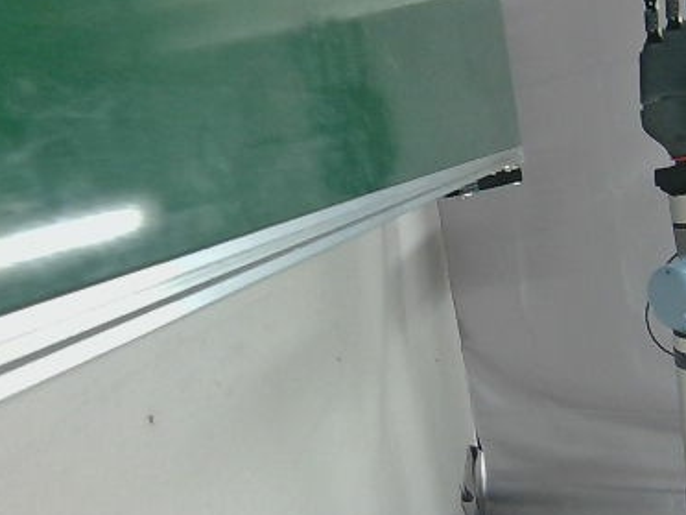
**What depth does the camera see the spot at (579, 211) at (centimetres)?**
Its depth is about 140.3 centimetres.

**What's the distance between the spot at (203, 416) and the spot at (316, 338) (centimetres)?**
roughly 26.4 centimetres

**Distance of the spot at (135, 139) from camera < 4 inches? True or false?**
False

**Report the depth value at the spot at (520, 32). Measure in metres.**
About 1.392 metres from the camera.

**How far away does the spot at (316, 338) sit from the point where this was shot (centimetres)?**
The depth is 94.8 centimetres.

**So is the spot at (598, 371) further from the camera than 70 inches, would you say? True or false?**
False

